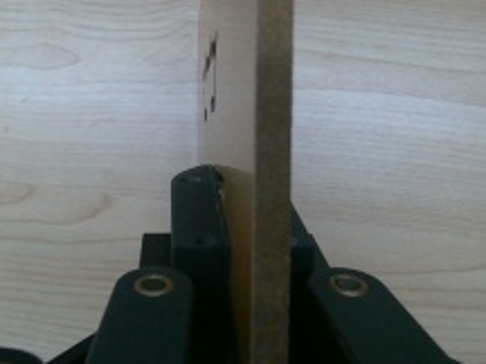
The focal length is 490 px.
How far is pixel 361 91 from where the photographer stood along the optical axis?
8.14 inches

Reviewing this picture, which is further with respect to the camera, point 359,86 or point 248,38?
point 359,86

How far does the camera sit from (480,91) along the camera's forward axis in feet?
0.69

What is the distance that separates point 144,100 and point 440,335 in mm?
152

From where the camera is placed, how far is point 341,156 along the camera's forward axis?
0.20 meters

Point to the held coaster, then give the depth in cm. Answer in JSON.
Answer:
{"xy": [257, 77], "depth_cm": 6.4}

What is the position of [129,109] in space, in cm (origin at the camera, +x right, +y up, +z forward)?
(-4.8, 3.1, 20.0)

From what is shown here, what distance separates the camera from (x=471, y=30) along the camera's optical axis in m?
0.21

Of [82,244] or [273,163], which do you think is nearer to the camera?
[273,163]

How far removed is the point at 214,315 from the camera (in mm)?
82

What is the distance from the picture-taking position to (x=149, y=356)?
2.34 inches

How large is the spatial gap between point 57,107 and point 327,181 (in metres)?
0.12

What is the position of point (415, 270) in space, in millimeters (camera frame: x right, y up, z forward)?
(68, -36, 205)

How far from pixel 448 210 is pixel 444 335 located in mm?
50

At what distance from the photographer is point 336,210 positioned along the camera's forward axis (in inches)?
8.02

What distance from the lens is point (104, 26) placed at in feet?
0.66

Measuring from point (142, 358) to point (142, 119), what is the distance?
0.499ft
